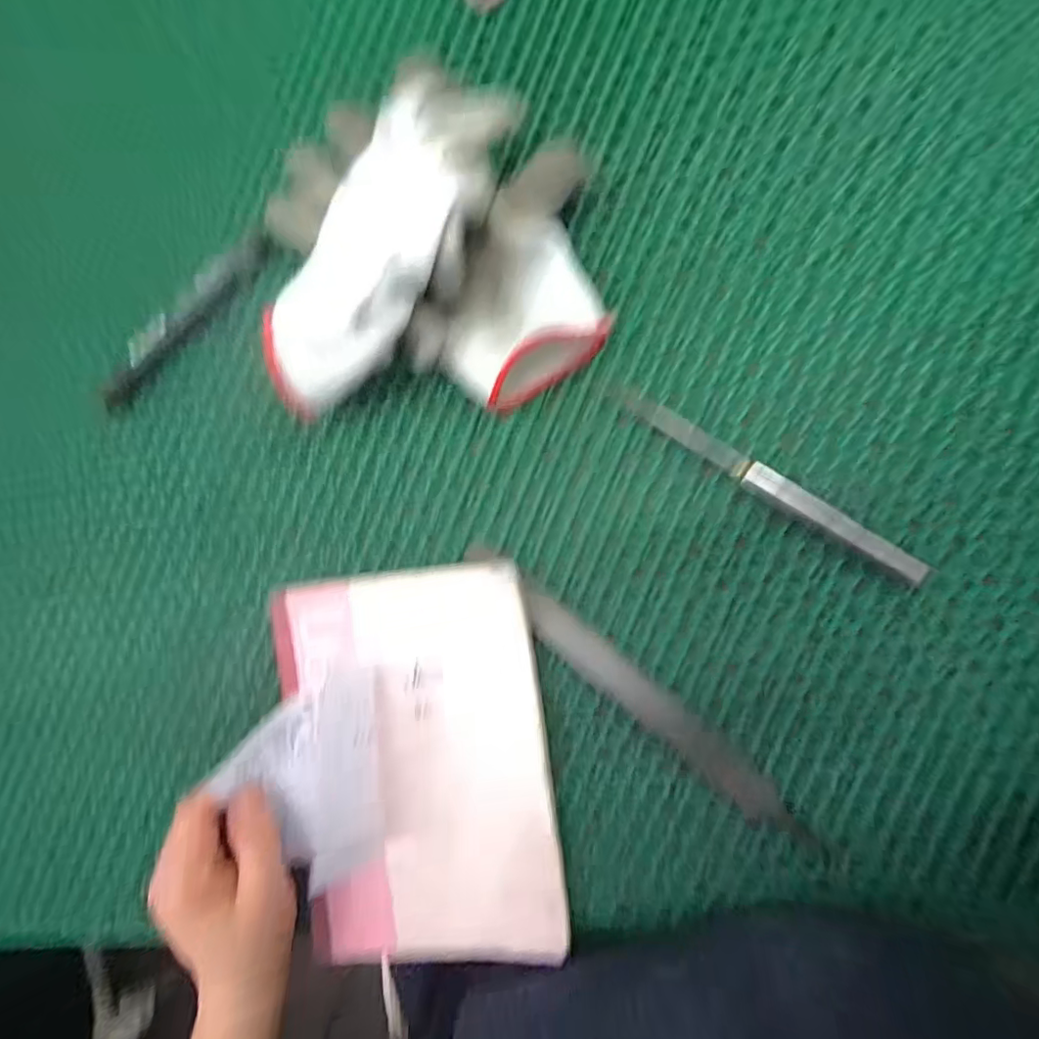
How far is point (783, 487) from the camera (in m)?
0.274
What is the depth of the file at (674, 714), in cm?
29.7
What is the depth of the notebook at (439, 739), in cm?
31.0
